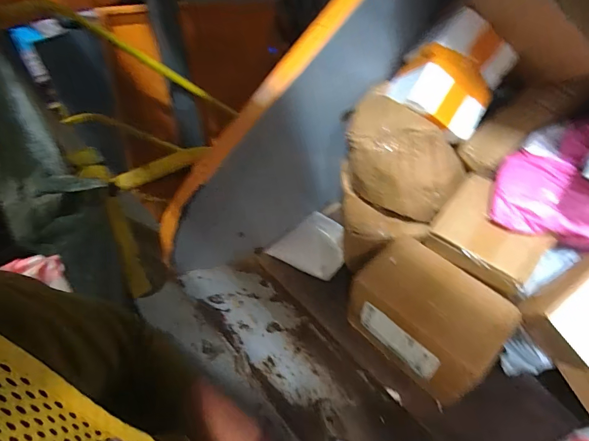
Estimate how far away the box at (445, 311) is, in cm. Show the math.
Opposite edges: (367, 263), (490, 369)
Physical size ≈ 25.6 cm
Size in pixels = √((490 − 367)² + (369 − 263)²) = 162 px
Focal length ≈ 370 px
Depth = focal length × physical size ÷ size in pixels = 370 × 25.6 ÷ 162 = 58.5 cm
